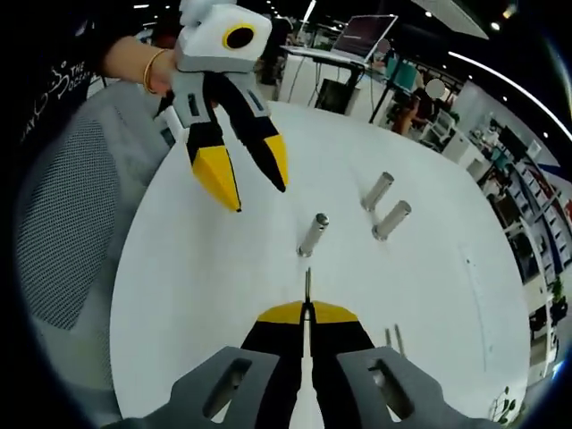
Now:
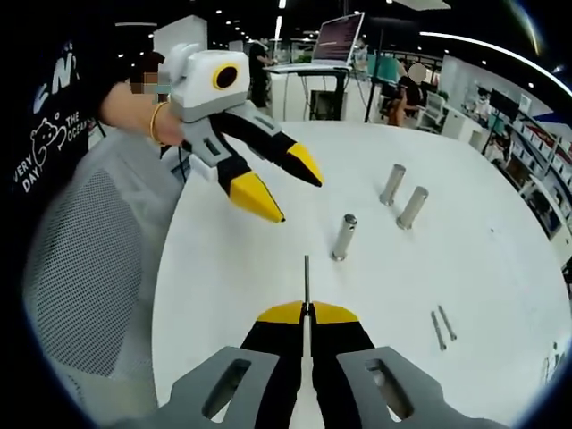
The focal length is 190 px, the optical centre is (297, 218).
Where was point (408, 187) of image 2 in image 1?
[392, 198]
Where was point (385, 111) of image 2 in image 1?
[393, 116]
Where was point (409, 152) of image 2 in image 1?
[404, 163]
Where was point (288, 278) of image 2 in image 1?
[250, 264]
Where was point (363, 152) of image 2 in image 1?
[357, 152]
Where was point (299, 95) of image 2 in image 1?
[310, 80]
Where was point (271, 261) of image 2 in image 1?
[237, 243]
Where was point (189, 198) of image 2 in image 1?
[172, 164]
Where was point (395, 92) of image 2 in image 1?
[408, 101]
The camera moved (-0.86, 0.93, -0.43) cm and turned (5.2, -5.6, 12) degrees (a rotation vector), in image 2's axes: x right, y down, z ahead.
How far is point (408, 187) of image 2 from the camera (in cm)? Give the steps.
In image 1: (392, 198)
Lens distortion: too large to triangulate
Depth ≈ 30.9 cm
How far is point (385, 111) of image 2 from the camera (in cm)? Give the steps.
In image 1: (393, 116)
Lens distortion: too large to triangulate
Depth ≈ 197.0 cm
